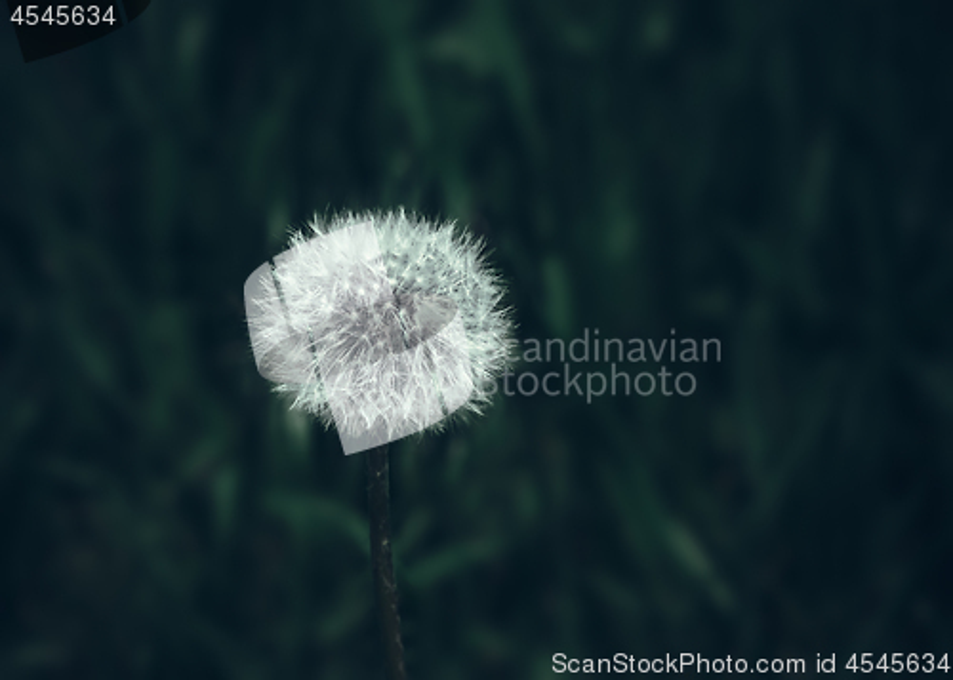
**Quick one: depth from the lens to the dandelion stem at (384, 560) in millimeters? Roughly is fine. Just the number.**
224

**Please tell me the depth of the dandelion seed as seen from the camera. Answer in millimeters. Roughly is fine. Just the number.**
213

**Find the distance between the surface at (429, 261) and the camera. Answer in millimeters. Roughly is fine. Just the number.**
217

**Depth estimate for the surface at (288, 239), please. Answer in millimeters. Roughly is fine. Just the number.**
230

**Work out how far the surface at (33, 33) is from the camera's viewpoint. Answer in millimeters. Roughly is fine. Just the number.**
233

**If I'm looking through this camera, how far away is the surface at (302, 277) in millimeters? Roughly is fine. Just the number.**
219

